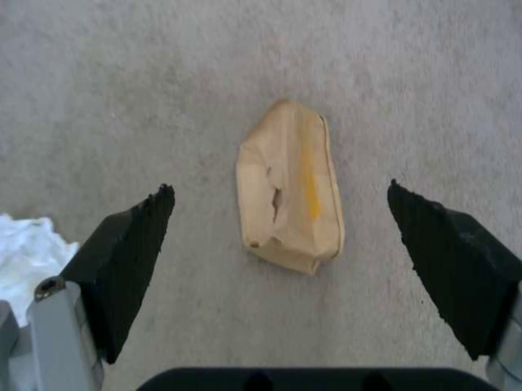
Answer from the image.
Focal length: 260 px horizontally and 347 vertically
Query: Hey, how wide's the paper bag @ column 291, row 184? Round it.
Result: 5 in
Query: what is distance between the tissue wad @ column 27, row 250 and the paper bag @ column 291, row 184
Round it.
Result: 12 in
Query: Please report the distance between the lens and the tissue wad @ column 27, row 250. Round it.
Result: 12 in
